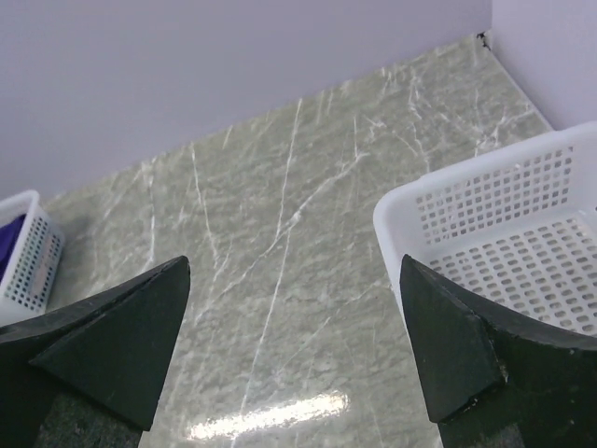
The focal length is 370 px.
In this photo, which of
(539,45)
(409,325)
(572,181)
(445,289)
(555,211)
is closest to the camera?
(445,289)

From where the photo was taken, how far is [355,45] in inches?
25.16

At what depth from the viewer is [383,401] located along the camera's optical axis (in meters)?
0.386

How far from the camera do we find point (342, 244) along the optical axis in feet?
1.658

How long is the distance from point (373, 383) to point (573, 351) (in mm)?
379

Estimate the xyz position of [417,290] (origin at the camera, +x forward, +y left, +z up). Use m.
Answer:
(0.127, -0.039, -0.024)

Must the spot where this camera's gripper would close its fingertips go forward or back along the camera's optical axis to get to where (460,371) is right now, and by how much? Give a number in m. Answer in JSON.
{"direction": "back", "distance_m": 0.059}

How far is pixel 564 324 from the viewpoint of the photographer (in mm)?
362

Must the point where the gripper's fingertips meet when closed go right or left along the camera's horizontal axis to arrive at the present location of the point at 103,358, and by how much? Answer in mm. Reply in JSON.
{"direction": "left", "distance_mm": 43}

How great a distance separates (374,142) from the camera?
22.97 inches

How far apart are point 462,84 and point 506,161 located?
27.2 centimetres

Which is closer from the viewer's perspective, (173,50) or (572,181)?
(572,181)

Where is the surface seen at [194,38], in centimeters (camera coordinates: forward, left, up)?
(58.9, 18.0, 29.7)

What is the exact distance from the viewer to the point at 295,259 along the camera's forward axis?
1.701 ft

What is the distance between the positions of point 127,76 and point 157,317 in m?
0.636

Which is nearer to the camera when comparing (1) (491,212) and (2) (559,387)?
(2) (559,387)

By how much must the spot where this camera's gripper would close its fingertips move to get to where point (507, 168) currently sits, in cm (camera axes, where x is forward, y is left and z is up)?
(22.6, -21.4, 7.4)

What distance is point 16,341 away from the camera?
67mm

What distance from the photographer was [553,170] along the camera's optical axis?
38.1cm

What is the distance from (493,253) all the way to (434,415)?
0.360 m

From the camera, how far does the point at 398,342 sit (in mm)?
413

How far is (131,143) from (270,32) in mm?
365

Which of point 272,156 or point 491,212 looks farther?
point 272,156

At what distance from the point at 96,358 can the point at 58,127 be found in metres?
0.769

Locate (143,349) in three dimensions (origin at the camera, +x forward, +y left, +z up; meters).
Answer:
(0.108, 0.048, -0.038)

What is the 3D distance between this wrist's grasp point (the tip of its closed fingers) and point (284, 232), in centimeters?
40.2

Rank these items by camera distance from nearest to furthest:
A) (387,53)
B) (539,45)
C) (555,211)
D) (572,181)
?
(572,181), (555,211), (539,45), (387,53)
